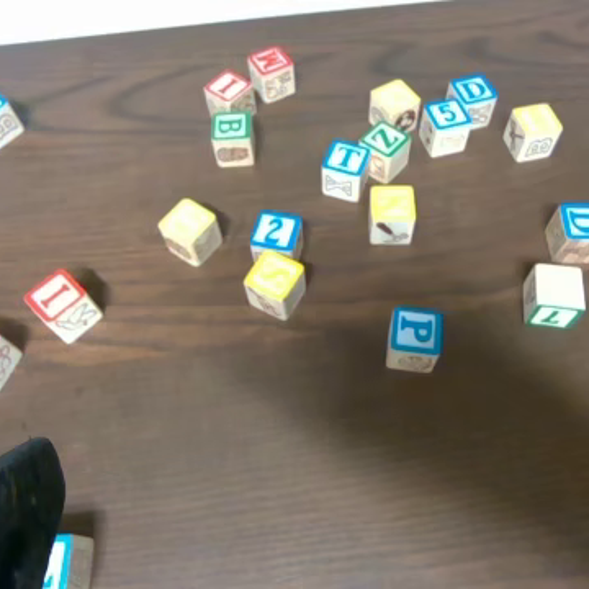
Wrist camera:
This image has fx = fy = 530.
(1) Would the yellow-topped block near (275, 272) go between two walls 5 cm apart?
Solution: yes
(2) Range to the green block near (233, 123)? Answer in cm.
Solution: 40.8
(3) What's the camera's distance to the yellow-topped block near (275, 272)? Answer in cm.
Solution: 34.2
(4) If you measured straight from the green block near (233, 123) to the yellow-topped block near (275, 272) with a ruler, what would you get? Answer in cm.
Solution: 14.0
